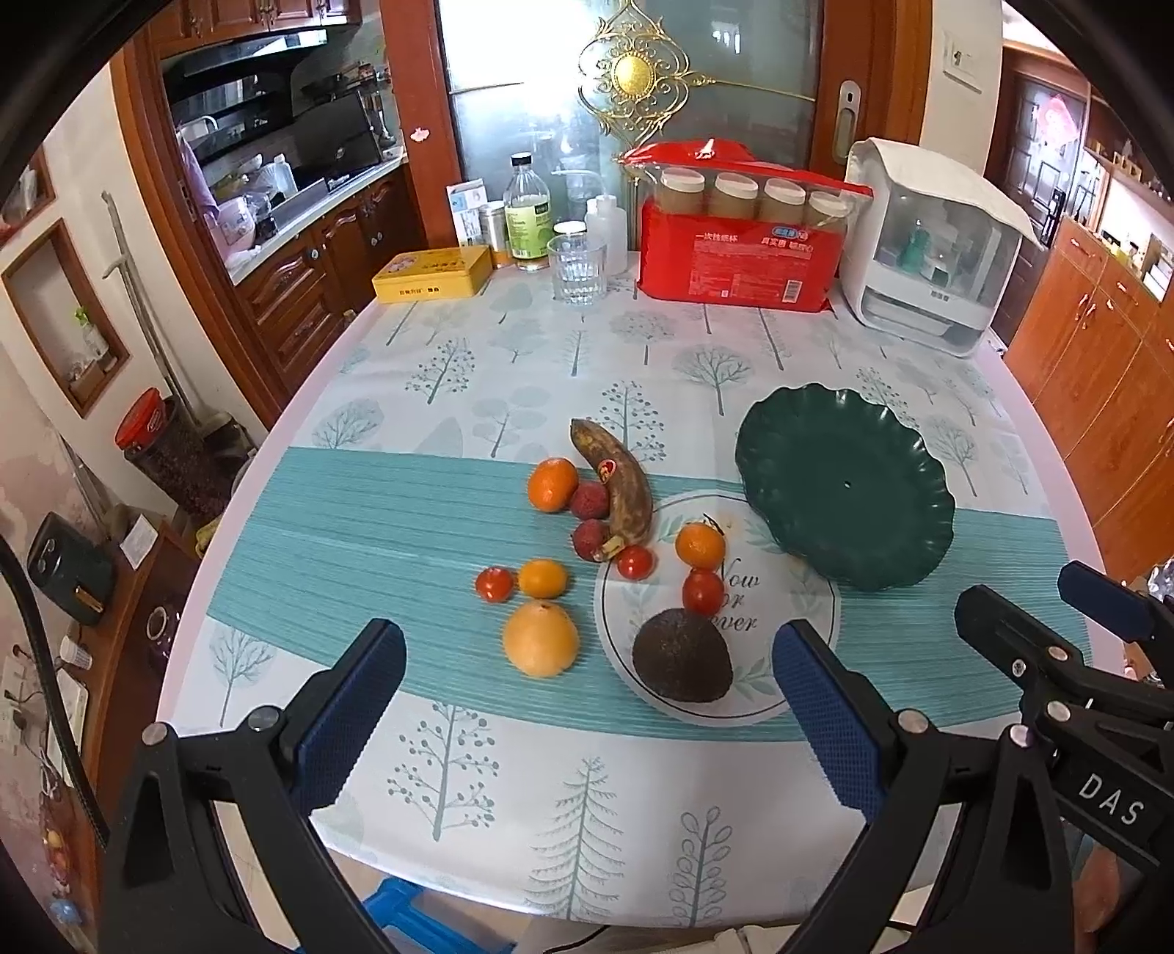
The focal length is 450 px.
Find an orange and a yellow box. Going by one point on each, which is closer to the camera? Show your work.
Orange: at (552, 485), depth ~ 37.0 cm
Yellow box: at (434, 273), depth ~ 60.7 cm
Compare the depths: 37.0 < 60.7
Answer: orange
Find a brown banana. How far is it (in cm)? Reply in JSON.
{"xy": [625, 481], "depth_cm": 36.7}
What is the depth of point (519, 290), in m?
0.638
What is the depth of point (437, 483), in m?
0.422
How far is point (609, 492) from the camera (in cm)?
37.5
